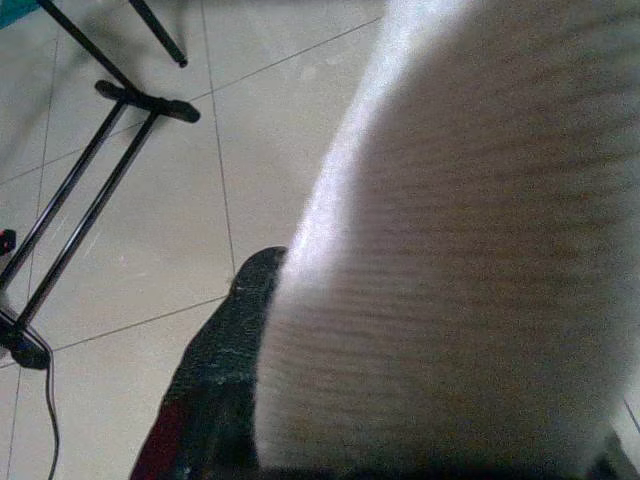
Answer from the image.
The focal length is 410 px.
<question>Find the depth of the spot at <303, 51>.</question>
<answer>It's about 94.3 cm away.</answer>
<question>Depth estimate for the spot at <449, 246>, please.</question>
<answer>That's 6.5 cm.</answer>
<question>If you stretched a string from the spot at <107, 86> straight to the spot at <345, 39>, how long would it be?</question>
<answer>~61.4 cm</answer>
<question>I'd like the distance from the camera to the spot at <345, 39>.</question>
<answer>It's 92.0 cm away.</answer>
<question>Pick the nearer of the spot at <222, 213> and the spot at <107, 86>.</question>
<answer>The nearer one is the spot at <222, 213>.</answer>
